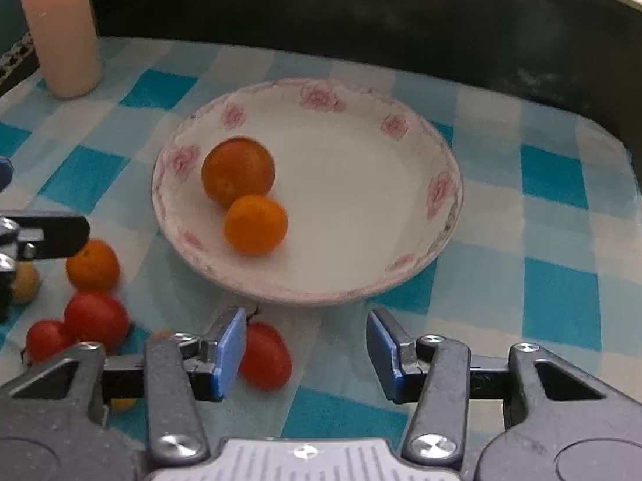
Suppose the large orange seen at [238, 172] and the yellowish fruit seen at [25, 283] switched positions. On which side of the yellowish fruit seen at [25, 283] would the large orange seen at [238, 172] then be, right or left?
left
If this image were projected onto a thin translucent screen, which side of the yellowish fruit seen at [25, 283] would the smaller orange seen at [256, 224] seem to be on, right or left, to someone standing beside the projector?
right
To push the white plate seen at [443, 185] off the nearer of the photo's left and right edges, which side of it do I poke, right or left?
left
